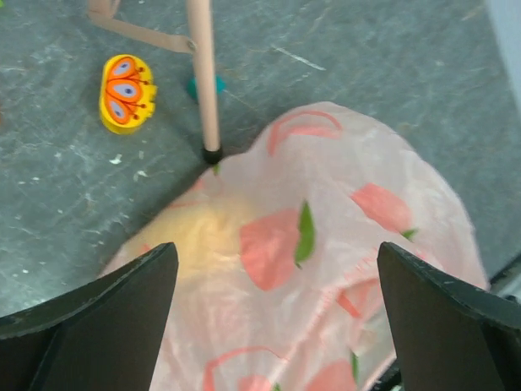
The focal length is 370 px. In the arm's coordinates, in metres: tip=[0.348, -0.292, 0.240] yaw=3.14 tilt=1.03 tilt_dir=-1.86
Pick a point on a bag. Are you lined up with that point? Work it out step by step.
Bag: pixel (279, 224)
Where the gripper would land, going straight down: (196, 242)
Error right in the picture: about 0.060 m
Error up in the picture: about 0.014 m
Picture right, in the arm's axes = (cos(yaw), sin(yaw)) = (cos(3.14), sin(3.14)) = (-1.000, 0.002)
Picture up, in the arm's axes = (-sin(yaw), cos(yaw)) = (-0.002, -1.000)
Move = error right * picture right + error up * picture up = 0.060 * (-1.000, 0.002) + 0.014 * (-0.002, -1.000) = (-0.060, -0.014) m
Target = tip + move = (0.348, -0.292) + (-0.060, -0.014) = (0.288, -0.306) m
Length of the move = sqrt((-0.060)^2 + (-0.014)^2) = 0.062 m
Lined up (within 0.02 m)? 0.062 >= 0.02, so no
